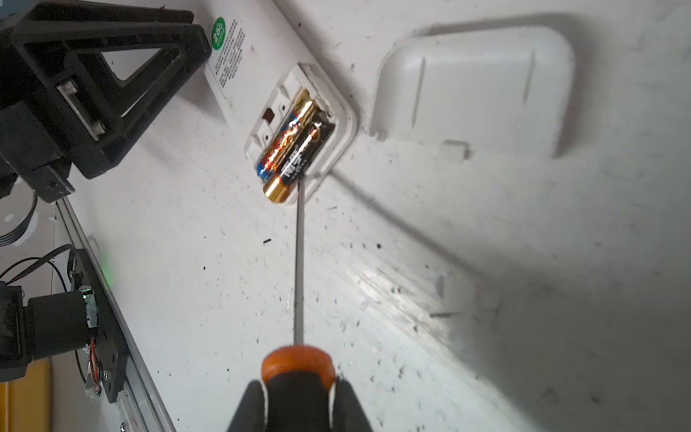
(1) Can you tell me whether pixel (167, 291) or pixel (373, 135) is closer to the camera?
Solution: Pixel (373, 135)
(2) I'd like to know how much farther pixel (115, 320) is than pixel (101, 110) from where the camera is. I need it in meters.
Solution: 0.197 m
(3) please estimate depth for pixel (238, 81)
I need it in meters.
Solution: 0.154 m
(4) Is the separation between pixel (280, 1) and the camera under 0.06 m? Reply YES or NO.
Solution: NO
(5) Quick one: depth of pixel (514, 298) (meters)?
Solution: 0.105 m
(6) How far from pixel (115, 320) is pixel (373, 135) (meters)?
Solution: 0.364 m
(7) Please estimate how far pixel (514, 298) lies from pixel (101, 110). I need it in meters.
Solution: 0.181 m
